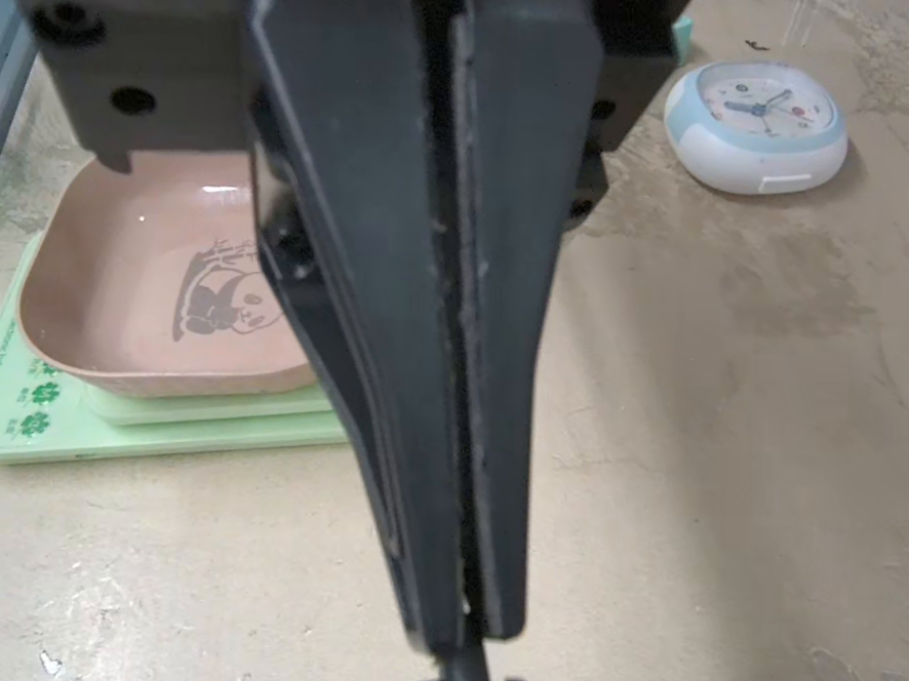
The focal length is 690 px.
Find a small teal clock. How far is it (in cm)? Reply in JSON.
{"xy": [750, 117], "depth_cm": 42.6}
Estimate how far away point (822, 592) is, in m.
0.284
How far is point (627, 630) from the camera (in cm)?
27.3
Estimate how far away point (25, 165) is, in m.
0.431
